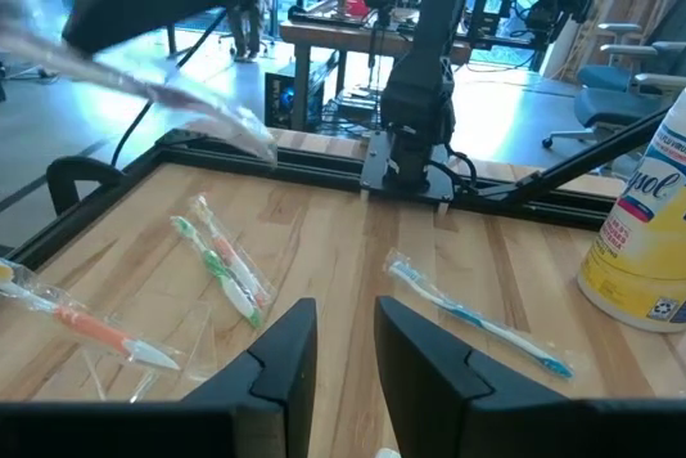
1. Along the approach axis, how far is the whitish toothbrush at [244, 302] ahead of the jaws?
25.5 cm.
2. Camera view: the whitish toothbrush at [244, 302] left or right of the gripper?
Left.
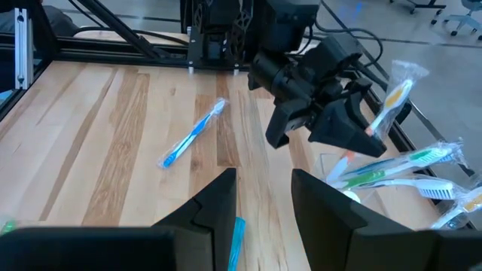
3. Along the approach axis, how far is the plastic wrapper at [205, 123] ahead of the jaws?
34.1 cm.
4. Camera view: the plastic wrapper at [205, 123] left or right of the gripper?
Left.
